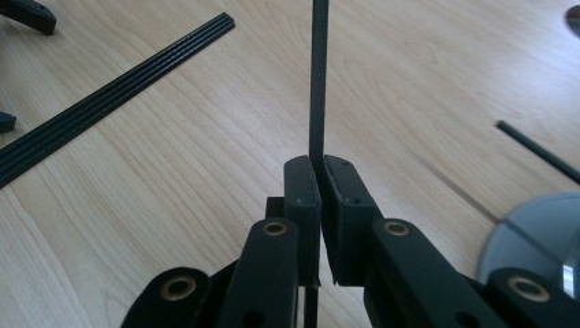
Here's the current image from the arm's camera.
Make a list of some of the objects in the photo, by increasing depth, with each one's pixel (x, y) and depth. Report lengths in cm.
- black plastic part: [520, 304]; 6.3 cm
- black plastic part: [163, 304]; 6.3 cm
- black plastic part: [427, 290]; 6.4 cm
- black plastic part: [261, 291]; 6.4 cm
- black plastic part: [349, 212]; 9.3 cm
- grey round disc: [542, 235]; 18.0 cm
- black plastic part: [33, 148]; 20.6 cm

